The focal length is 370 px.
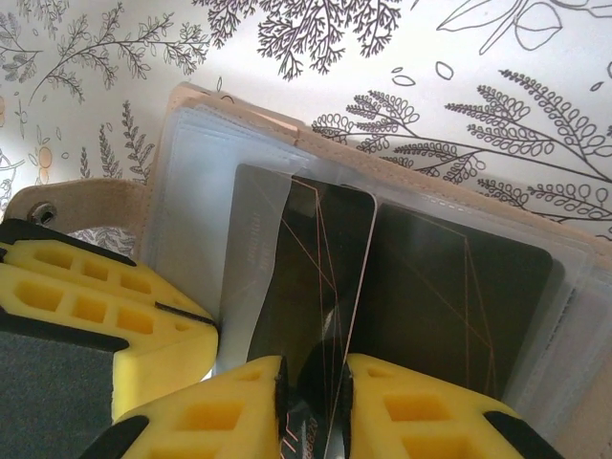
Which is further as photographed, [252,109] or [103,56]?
[103,56]

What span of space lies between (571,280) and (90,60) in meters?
0.199

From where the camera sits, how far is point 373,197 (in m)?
0.085

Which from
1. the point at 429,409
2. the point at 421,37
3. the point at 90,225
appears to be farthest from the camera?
the point at 90,225

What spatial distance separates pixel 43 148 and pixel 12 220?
10.3cm

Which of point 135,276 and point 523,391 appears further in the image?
point 135,276

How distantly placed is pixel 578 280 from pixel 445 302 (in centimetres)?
2.9

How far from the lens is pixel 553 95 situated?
0.082 meters

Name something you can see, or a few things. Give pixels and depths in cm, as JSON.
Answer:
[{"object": "black credit card", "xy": [316, 277], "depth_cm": 9.3}]

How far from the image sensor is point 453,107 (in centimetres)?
9.2

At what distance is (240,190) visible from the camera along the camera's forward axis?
119 millimetres

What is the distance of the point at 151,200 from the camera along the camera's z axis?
0.149 meters

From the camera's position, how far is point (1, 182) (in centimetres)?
21.9

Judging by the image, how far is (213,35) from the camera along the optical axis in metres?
0.129

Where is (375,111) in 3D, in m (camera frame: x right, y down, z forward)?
(0.018, -0.032, 0.102)

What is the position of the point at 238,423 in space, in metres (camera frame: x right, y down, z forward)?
(-0.012, 0.032, 0.061)

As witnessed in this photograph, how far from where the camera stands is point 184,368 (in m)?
0.109

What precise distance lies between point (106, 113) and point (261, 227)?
0.106 metres
